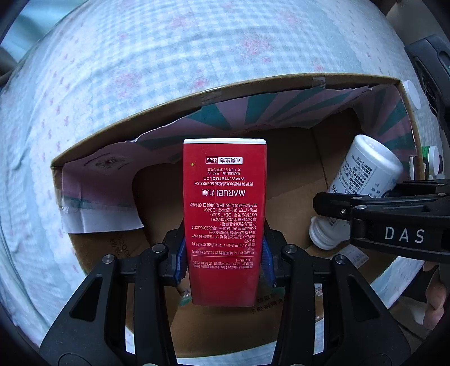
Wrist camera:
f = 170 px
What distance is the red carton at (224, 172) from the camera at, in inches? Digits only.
3.1

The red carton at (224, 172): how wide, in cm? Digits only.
3.9

